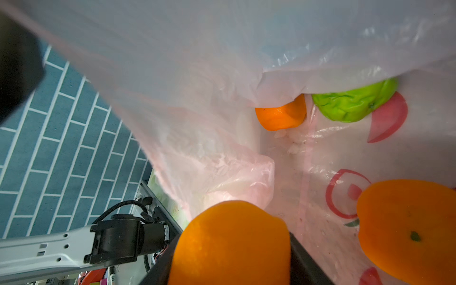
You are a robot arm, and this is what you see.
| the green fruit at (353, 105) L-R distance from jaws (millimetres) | right: 130 |
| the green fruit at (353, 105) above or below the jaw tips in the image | above |
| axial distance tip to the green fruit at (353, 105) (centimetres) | 10.7 |
